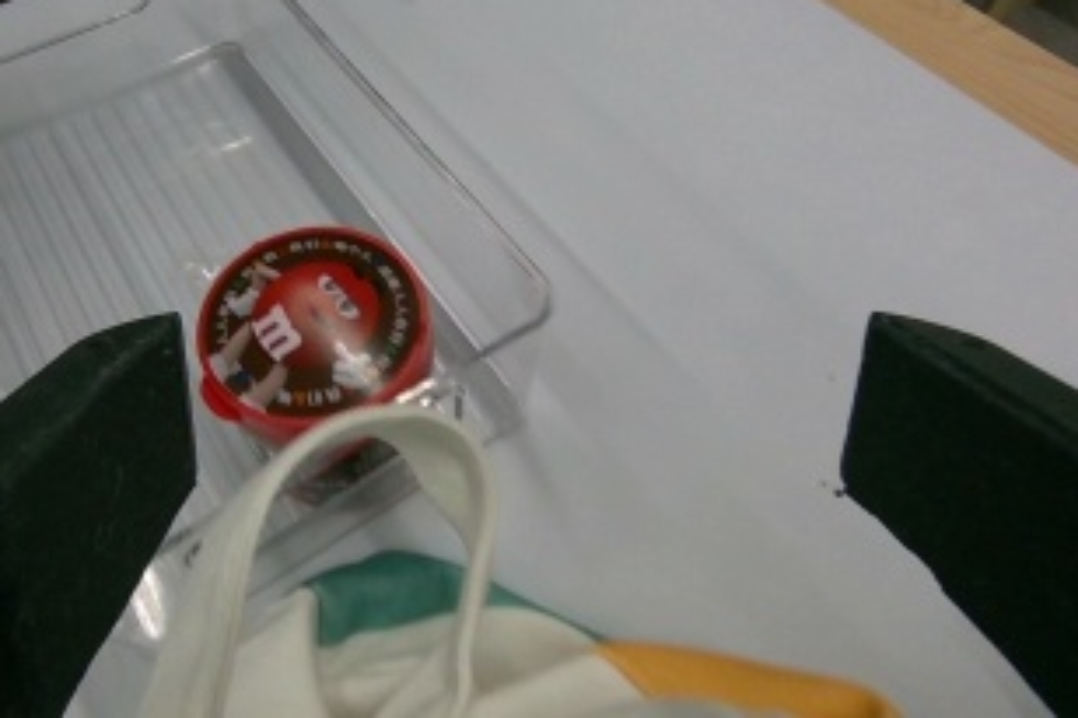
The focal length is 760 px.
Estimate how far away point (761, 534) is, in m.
0.253
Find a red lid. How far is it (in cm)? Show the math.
Location: (313, 323)
Opposite edges: (204, 368), (422, 281)
Span in pixels = √((422 − 204)² + (368 − 281)²) = 235 px
Actual span ≈ 6.4 cm
Depth = focal length × actual span / span in pixels = 760 × 6.4 / 235 = 20.7 cm
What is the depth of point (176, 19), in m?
0.403
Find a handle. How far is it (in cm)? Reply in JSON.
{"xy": [421, 432], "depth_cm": 19.3}
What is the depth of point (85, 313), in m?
0.301
